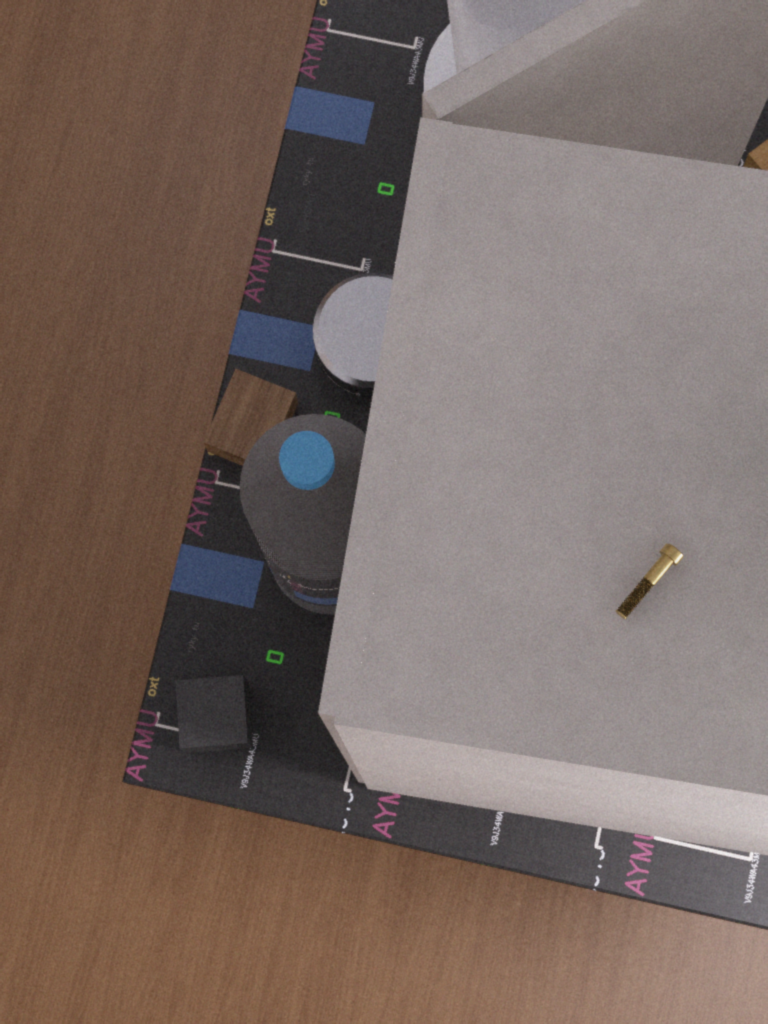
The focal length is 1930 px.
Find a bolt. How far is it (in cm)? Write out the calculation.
Location: (650, 579)
Opposite edges: (620, 615), (676, 548)
Size in pixels = √((676 - 620)² + (615 - 548)²) = 87 px
True size ≈ 3.6 cm
Depth = focal length × true size / size in pixels = 1930 × 3.6 / 87 = 79.9 cm
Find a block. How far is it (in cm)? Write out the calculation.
Location: (247, 415)
Opposite edges: (233, 461), (268, 382)
Size in pixels = √((268 - 233)² + (461 - 382)²) = 86 px
True size ≈ 6.1 cm
Depth = focal length × true size / size in pixels = 1930 × 6.1 / 86 = 136.9 cm
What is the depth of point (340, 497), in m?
1.097
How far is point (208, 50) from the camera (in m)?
2.202
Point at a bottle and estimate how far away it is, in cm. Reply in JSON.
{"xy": [304, 503], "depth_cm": 109.1}
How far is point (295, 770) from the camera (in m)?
1.339
